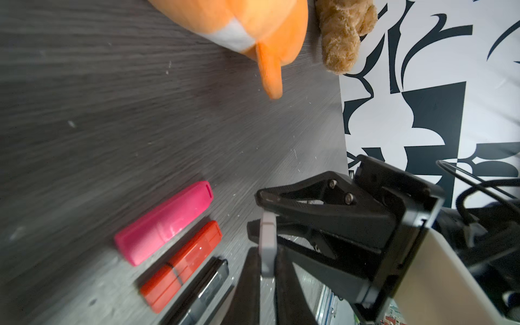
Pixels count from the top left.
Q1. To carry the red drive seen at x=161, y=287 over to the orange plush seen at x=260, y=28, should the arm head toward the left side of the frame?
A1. no

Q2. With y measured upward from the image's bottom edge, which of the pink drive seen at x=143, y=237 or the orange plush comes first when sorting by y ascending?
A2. the pink drive

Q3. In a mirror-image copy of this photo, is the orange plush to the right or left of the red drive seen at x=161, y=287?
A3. left

